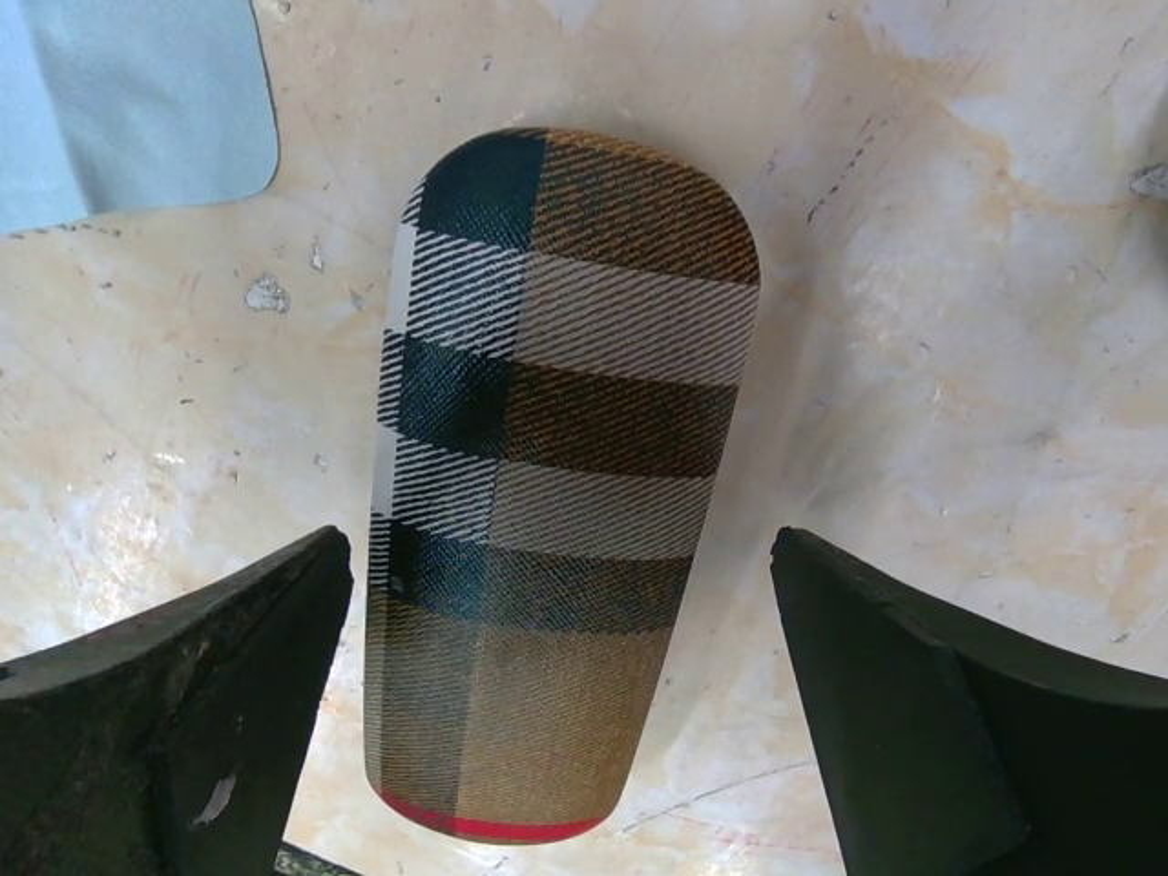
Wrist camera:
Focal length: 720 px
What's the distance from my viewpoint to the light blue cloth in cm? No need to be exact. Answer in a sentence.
It's 14 centimetres away.
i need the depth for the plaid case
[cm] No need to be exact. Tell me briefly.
Somewhere near 11 centimetres.
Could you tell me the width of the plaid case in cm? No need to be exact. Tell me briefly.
Something like 6 centimetres.
